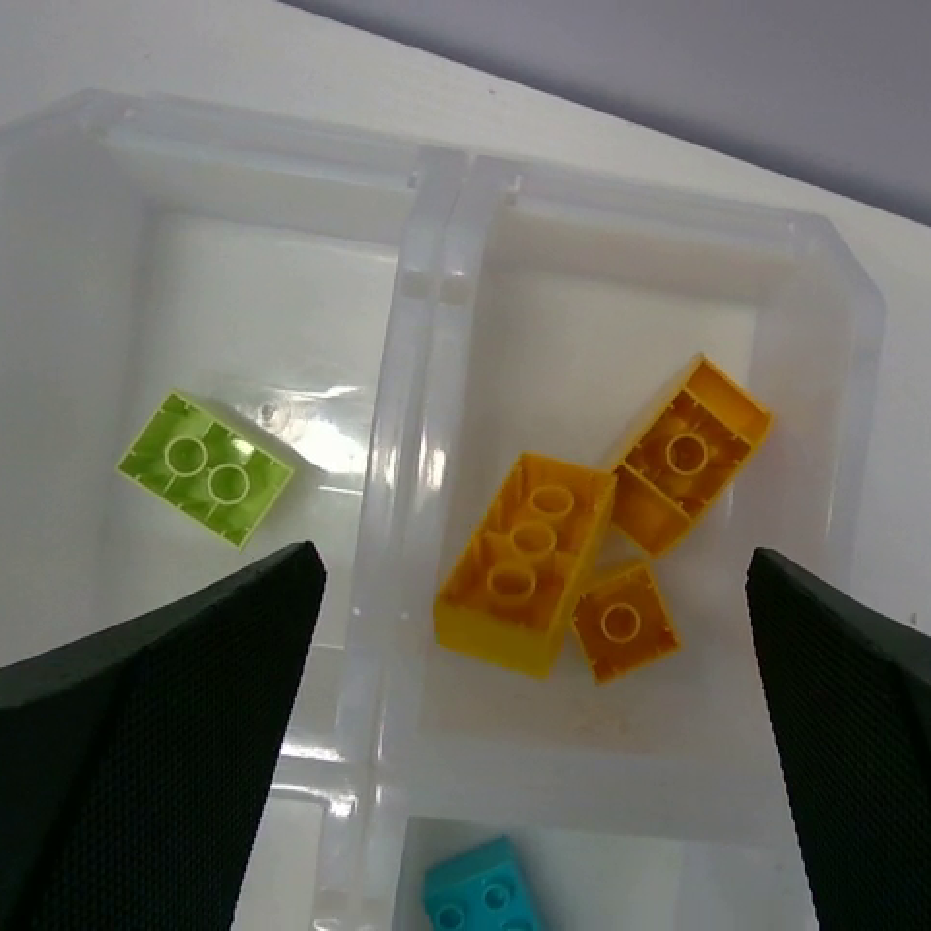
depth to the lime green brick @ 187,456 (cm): 24
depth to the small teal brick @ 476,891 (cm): 25
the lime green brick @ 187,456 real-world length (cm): 5
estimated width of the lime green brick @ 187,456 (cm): 3
